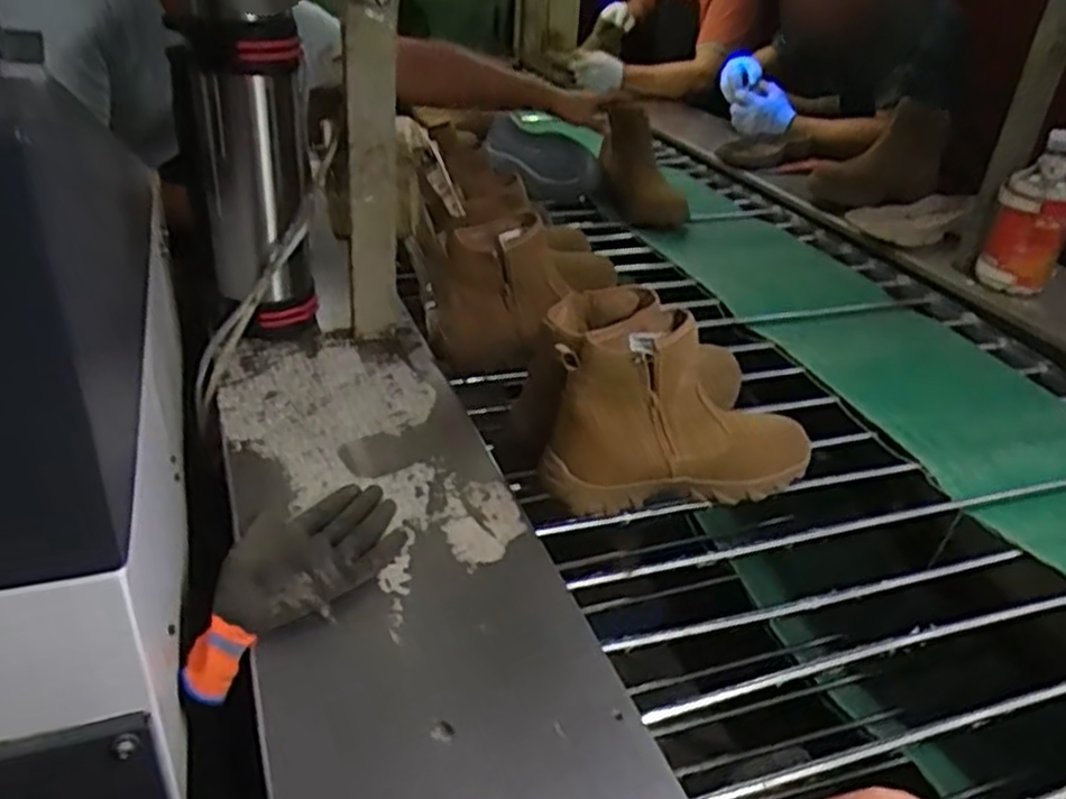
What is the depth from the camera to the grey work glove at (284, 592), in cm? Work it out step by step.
Edges: (179, 683), (391, 499)
Actual span across the view ≈ 22.0 cm
Span in the image = √((391 - 179)² + (683 - 499)²) = 281 px
Focal length ≈ 840 px
Depth = focal length × actual span / span in the image = 840 × 22.0 / 281 = 65.8 cm
